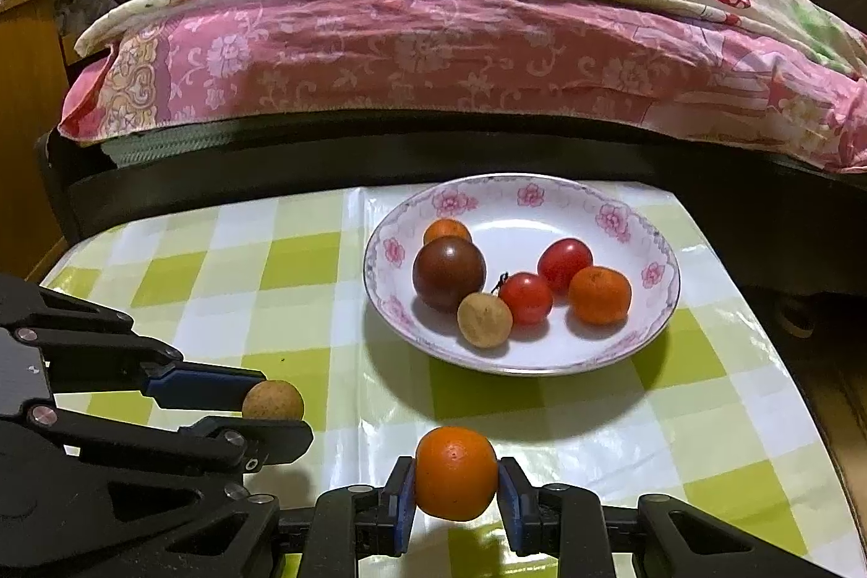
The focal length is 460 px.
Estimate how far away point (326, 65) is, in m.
0.29
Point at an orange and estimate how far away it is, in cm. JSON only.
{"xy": [456, 461], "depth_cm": 13.3}
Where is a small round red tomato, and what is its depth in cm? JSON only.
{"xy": [527, 297], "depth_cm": 24.1}
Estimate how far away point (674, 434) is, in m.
0.21
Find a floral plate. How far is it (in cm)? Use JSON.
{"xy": [514, 216], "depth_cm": 31.6}
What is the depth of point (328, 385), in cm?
24.0
